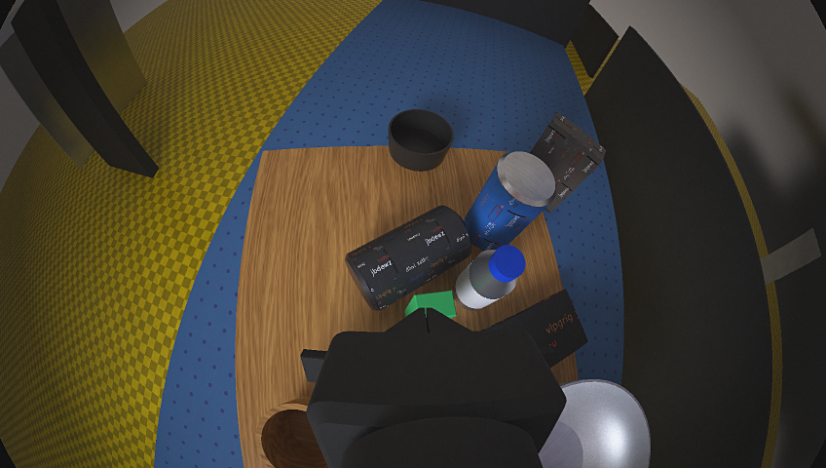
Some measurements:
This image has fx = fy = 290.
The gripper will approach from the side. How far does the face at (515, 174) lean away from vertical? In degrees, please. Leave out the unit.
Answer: 90
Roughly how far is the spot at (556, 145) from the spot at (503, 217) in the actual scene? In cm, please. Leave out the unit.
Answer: 13
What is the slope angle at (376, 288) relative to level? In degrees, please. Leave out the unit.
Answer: 33
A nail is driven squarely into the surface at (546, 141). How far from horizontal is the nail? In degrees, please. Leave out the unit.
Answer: 0
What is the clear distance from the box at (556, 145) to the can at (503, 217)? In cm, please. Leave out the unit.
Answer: 6
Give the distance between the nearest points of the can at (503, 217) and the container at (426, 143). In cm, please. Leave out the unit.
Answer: 8
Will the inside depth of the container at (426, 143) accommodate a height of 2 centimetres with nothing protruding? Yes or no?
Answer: Yes
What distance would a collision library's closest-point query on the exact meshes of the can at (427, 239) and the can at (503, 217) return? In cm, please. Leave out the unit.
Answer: 2
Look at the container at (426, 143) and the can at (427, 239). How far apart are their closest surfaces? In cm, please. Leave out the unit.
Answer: 8
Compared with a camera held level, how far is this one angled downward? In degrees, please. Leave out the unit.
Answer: 64
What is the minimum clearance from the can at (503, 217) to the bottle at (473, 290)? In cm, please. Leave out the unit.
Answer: 3
